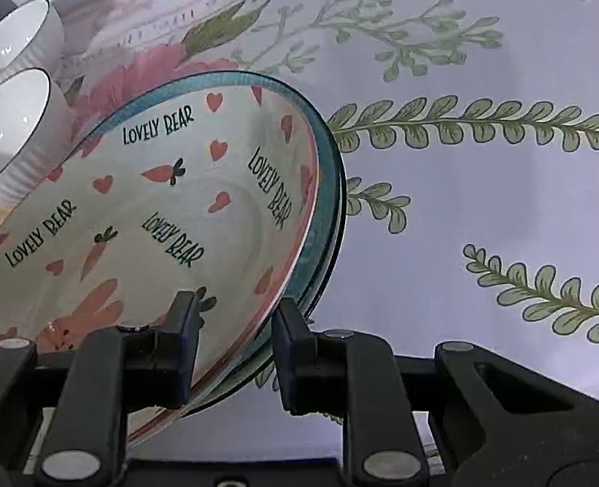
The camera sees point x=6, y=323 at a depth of 8.8in.
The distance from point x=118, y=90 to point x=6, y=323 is 9.7in.
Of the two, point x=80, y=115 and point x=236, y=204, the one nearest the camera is point x=236, y=204.
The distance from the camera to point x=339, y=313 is 9.9in.
